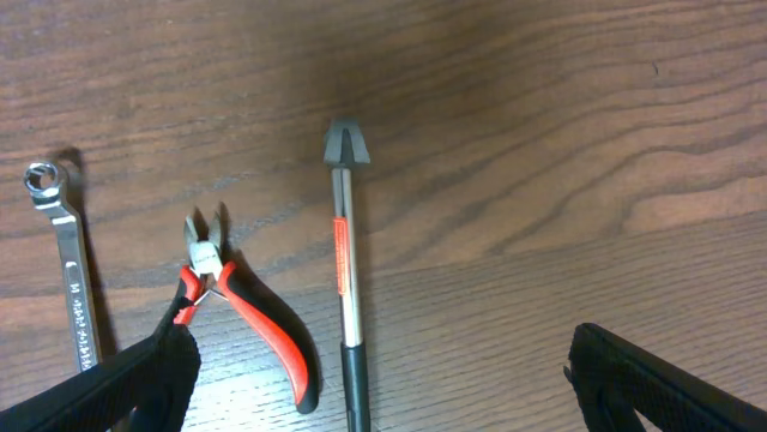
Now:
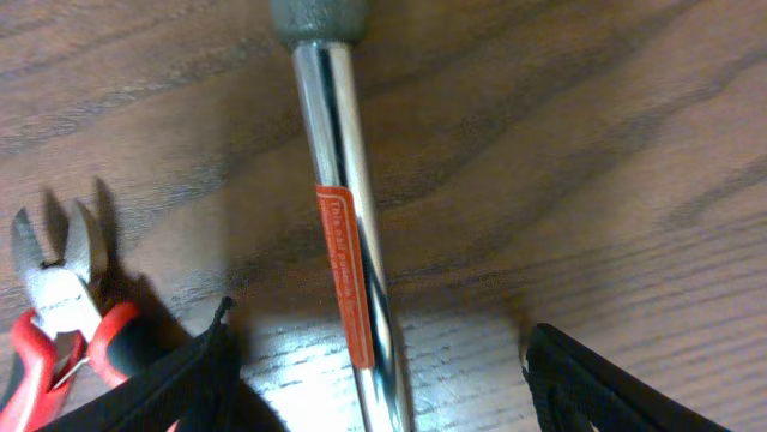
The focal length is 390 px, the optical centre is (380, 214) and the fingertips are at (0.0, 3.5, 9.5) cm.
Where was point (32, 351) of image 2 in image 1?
[190, 281]
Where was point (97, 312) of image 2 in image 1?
[221, 264]
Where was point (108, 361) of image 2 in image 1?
[227, 287]
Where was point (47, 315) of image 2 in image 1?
[197, 264]
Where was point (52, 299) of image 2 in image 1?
[200, 257]
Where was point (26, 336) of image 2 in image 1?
[187, 274]
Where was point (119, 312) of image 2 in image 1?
[230, 266]
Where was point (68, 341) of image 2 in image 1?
[206, 278]
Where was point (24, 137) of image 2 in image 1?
[193, 190]
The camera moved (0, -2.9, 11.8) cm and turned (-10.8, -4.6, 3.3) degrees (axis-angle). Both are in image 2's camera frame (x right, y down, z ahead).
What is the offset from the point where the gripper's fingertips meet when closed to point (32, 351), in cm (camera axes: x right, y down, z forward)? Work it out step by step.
In image 1: (190, 281)
Lens distortion: small
With the camera's turn undone = (190, 281) rotated by (10.8, 4.6, -3.3) degrees = (232, 215)
Parallax in x = 232 − 32 = 200 px
Pixels from centre = 232 − 380 = -148 px
Depth = (focal length × move right − pixels from centre × move ahead) ÷ parallax = (390 × 0 − (-148) × 11.8) ÷ 200 = (0 − (-1746.4)) ÷ 200 = 1746.4 ÷ 200 = 8.7 cm
Right of the camera = (x − centre x) × depth ÷ focal length = (32 − 380) × 8.7 ÷ 390 = -7.8 cm
Down from the camera = (y − centre y) × depth ÷ focal length = (351 − 214) × 8.7 ÷ 390 = 3.1 cm
Offset = (right, down, depth) − fingertips = (-7.8, 3.1, 8.7) − (0.0, 3.5, 9.5) = (-7.8, -0.4, -0.8) cm
Would closing now pinch that exact spot? no
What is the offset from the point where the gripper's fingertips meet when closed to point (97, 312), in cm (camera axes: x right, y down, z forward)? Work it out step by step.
In image 1: (221, 264)
Lens distortion: small
With the camera's turn undone = (221, 264) rotated by (10.8, 4.6, -3.3) degrees = (259, 198)
Parallax in x = 259 − 97 = 162 px
Pixels from centre = 259 − 380 = -121 px
Depth = (focal length × move right − pixels from centre × move ahead) ÷ parallax = (390 × 0 − (-121) × 11.8) ÷ 162 = (0 − (-1427.8)) ÷ 162 = 1427.8 ÷ 162 = 8.8 cm
Right of the camera = (x − centre x) × depth ÷ focal length = (97 − 380) × 8.8 ÷ 390 = -6.4 cm
Down from the camera = (y − centre y) × depth ÷ focal length = (312 − 214) × 8.8 ÷ 390 = 2.2 cm
Offset = (right, down, depth) − fingertips = (-6.4, 2.2, 8.8) − (0.0, 3.5, 9.5) = (-6.4, -1.3, -0.7) cm
Would closing now pinch that exact spot? no
